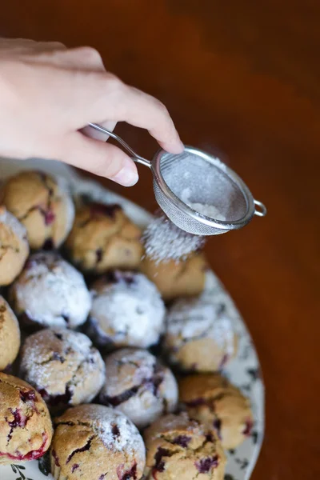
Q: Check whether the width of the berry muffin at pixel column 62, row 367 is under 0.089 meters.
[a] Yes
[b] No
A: [a] Yes
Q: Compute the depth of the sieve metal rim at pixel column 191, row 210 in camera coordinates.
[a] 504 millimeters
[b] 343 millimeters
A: [a] 504 millimeters
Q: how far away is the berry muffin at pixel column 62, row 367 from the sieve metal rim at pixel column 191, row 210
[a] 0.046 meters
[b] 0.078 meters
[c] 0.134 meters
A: [c] 0.134 meters
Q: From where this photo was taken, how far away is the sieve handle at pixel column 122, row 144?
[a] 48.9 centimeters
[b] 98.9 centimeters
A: [a] 48.9 centimeters
